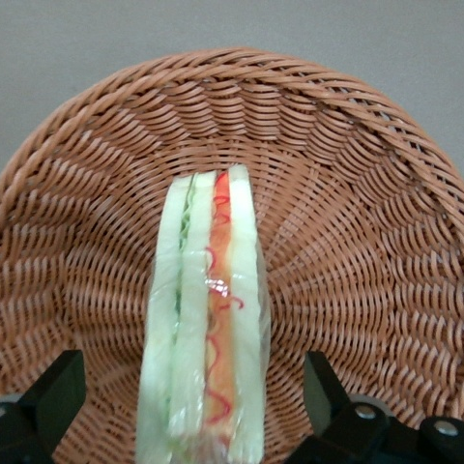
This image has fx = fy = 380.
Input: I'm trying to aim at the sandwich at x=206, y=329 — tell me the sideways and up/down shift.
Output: 0.4 centimeters to the right, 1.5 centimeters up.
